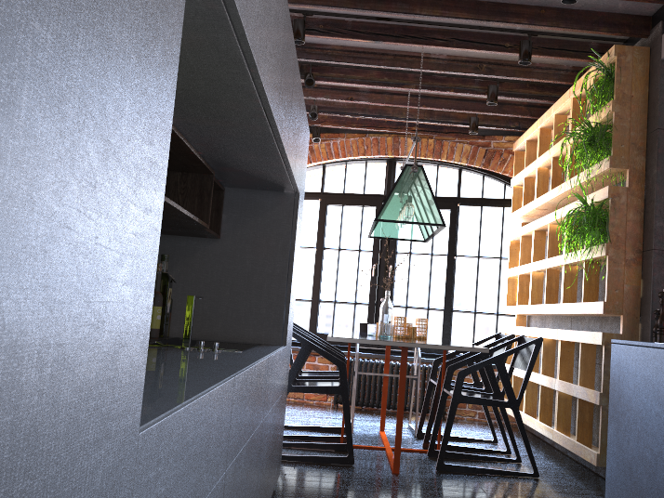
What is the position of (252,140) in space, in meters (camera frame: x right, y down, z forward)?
(-0.27, -0.36, 2.77)

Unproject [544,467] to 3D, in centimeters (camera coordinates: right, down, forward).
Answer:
(134, 138, 519)

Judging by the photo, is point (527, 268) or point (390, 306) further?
point (527, 268)

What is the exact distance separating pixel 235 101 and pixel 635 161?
3054 mm

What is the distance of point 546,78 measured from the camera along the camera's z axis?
5.69 meters

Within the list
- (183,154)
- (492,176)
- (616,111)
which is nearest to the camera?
(183,154)

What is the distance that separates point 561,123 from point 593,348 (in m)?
1.88

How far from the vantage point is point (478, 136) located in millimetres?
7710

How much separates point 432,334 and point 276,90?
42949 millimetres

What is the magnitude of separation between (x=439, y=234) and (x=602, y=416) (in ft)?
134

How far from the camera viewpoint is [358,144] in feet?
26.4

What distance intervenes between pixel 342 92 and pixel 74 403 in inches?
242

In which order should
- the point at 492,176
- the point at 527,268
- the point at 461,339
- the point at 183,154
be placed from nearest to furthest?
the point at 183,154 < the point at 527,268 < the point at 492,176 < the point at 461,339

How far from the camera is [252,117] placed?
243cm

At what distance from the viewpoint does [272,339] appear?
3.87 metres

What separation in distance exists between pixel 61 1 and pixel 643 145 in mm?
4418

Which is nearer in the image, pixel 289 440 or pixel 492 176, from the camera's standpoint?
pixel 289 440

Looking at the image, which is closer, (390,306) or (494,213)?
(390,306)

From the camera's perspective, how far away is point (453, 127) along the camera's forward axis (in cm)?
772

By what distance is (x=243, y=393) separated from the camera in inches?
86.8

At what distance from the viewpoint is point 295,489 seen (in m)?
4.09

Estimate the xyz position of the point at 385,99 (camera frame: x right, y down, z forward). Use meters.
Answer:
(0.44, -1.23, 6.74)

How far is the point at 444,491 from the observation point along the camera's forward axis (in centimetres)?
428
